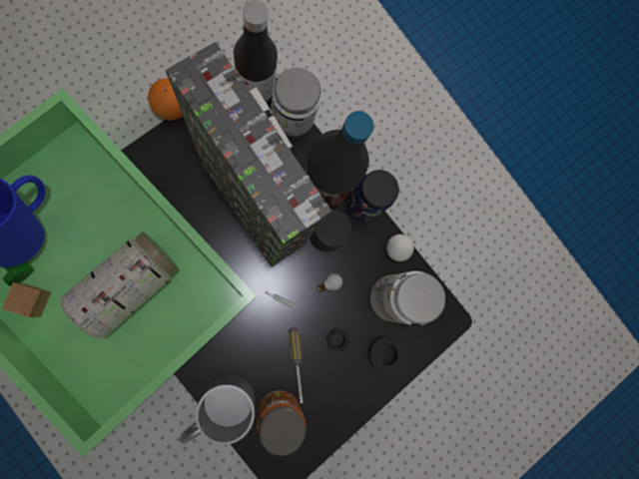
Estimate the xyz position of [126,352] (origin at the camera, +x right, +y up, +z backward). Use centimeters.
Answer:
(-28.6, -16.8, -69.7)

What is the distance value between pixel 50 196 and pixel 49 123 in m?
0.108

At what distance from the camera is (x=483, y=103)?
174.5 cm

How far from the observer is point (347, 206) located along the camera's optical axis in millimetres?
756

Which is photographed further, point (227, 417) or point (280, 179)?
point (227, 417)

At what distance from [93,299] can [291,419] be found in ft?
0.999

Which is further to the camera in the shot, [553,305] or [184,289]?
[553,305]

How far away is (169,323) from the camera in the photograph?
2.329 feet

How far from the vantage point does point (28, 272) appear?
0.680m

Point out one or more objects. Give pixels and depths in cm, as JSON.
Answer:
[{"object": "jar", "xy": [372, 195], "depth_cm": 66.5}, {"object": "box", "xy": [246, 155], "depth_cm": 43.1}, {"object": "mug", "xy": [224, 412], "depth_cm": 70.3}, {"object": "screwdriver", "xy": [296, 355], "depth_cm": 71.6}]

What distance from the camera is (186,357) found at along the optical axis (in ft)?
2.095

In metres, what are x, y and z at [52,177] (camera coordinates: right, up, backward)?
(-0.405, 0.095, -0.714)

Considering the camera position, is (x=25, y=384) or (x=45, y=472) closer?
(x=25, y=384)

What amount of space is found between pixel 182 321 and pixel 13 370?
0.719ft

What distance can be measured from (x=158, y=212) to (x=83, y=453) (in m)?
0.345

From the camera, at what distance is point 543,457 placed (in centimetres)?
160.7

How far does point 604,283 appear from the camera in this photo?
1.719 meters

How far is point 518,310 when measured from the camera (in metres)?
0.791
